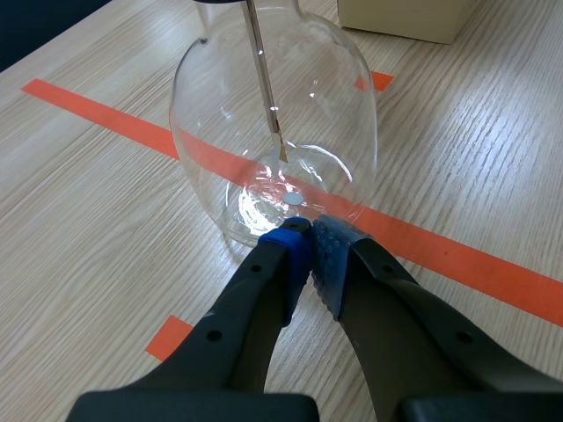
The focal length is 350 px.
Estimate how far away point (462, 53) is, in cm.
24.8
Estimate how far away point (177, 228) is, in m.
0.204
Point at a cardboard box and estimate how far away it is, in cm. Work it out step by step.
Position in the image: (435, 21)
Edge pixels: (339, 21), (465, 21)
Size in the image = 465 - 339 = 126 px
Real size ≈ 9.7 cm
Depth = focal length · real size / size in the image = 350 · 9.7 / 126 = 26.9 cm
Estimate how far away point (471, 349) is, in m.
0.065
